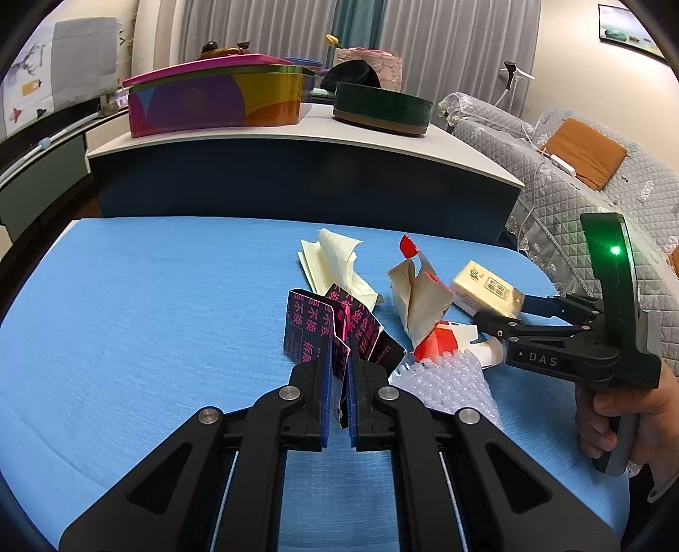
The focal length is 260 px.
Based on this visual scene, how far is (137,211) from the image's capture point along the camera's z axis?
0.262 m

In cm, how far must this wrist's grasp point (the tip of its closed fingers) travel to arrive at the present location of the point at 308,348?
2.4

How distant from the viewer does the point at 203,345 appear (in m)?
0.162

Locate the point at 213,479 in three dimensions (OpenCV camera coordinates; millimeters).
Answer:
(-33, 52, 46)

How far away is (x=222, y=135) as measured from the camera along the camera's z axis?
0.217 m

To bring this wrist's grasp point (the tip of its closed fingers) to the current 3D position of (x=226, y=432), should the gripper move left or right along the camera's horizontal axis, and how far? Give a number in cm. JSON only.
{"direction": "left", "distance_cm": 3.3}

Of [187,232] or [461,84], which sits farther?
[461,84]

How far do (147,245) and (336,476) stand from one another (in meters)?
0.277

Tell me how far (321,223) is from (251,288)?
0.394 ft

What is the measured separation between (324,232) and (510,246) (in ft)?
3.122

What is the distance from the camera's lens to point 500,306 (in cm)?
19.4

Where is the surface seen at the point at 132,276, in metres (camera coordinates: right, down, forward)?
(-0.199, 0.000, 0.193)

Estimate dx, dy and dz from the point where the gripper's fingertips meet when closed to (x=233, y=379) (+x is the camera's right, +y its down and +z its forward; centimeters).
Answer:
(-6.8, 3.1, 1.9)

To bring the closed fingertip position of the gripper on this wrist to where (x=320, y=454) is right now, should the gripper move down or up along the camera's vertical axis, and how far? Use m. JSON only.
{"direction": "down", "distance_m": 0.066}

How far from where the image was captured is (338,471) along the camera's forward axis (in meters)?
0.117

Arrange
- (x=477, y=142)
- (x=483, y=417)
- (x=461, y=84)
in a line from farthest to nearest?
(x=461, y=84), (x=477, y=142), (x=483, y=417)

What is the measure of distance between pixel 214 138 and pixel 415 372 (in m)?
0.271

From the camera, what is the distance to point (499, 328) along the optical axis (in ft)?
0.564

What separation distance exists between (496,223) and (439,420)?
307 mm

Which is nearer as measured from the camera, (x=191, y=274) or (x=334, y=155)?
(x=191, y=274)

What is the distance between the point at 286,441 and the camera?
6.2 cm

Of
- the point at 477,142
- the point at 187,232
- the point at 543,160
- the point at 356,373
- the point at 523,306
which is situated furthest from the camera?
the point at 477,142

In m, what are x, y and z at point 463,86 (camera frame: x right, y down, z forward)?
(0.993, -1.534, 1.514)

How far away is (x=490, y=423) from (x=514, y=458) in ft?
0.050

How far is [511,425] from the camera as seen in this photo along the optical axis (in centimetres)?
14.0

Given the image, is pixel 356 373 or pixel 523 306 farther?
pixel 523 306

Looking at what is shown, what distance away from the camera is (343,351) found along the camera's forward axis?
0.116 metres
